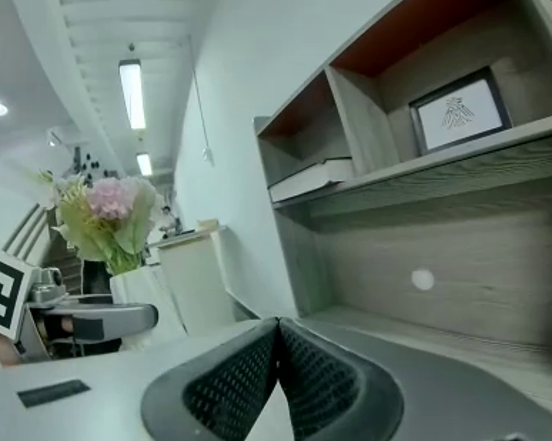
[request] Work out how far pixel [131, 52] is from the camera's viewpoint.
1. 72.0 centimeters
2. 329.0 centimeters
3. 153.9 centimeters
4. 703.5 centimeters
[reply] 3
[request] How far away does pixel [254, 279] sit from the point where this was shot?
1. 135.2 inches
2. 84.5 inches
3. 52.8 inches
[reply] 3
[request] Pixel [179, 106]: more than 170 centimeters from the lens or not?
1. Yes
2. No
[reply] 1
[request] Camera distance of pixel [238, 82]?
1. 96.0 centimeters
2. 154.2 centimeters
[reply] 1
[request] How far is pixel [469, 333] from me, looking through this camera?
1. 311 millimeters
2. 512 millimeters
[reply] 1
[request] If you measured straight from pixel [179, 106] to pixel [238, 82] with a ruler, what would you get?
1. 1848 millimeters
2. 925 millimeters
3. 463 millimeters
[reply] 1
